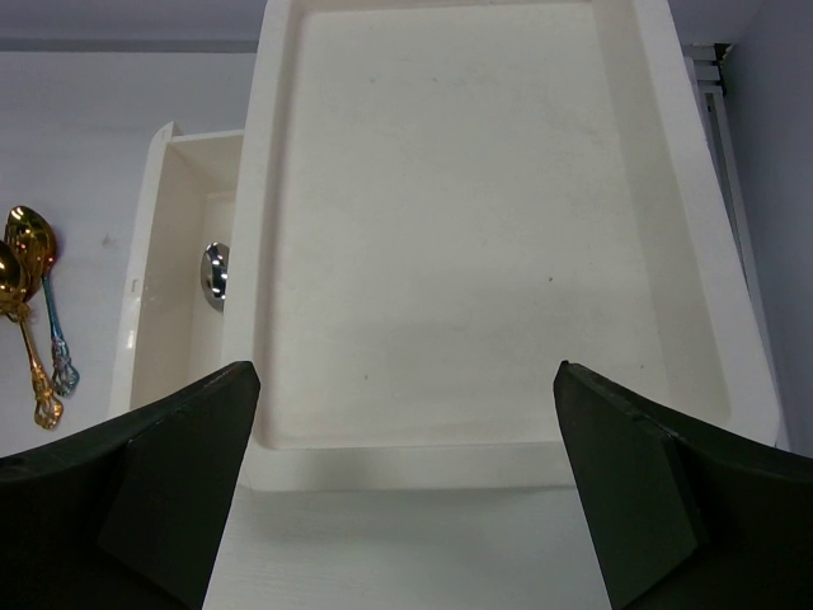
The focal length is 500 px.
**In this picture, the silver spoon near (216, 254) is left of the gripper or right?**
left

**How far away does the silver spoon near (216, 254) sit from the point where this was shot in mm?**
378

